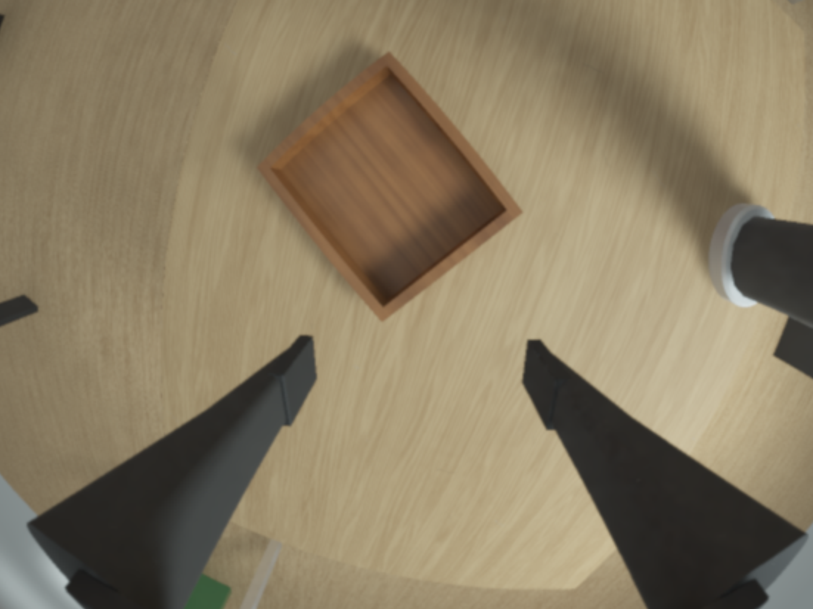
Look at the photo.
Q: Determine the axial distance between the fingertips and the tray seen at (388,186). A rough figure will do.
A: 11cm.
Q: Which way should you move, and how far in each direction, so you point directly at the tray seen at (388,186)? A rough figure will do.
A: 2cm left, 7cm up.
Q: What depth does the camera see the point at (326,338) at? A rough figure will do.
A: 26cm.
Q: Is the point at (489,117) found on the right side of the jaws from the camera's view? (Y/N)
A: Y.
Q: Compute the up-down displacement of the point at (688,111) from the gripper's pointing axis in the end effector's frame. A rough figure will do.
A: 14cm up.
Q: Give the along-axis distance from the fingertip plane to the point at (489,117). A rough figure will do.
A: 11cm.
